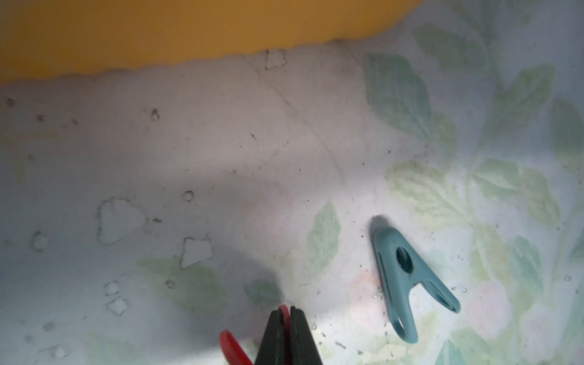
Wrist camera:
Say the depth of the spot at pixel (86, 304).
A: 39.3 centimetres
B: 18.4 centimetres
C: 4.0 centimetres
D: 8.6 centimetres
D
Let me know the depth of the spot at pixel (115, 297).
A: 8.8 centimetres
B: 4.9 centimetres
A
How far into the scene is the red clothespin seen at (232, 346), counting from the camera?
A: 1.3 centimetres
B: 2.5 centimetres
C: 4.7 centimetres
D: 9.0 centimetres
D
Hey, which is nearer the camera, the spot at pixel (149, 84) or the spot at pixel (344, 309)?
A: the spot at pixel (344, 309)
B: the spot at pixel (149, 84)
B
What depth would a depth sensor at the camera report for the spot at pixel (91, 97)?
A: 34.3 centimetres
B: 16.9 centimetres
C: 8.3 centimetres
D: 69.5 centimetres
C
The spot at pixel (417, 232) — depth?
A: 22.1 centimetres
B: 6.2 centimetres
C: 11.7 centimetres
C
